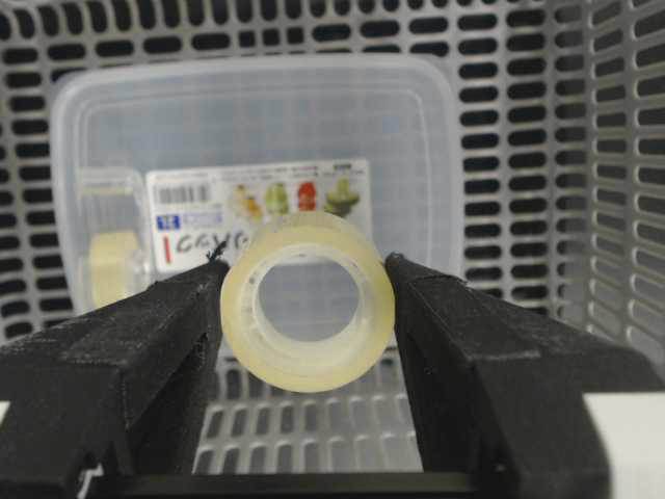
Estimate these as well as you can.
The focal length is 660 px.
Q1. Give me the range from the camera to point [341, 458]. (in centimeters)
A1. around 37.2 centimeters

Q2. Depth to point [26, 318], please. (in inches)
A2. around 16.9 inches

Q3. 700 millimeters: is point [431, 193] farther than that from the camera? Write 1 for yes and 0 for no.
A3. 0

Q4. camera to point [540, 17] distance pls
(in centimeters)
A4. around 40.4 centimeters

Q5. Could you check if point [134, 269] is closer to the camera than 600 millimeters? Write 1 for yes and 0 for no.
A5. 1

